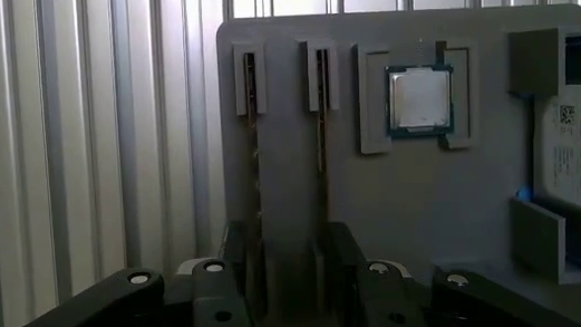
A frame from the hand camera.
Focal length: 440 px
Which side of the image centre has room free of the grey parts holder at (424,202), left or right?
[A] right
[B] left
B

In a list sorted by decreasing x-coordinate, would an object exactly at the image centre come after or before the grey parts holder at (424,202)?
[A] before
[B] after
B

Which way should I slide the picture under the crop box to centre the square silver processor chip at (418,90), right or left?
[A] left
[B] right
A

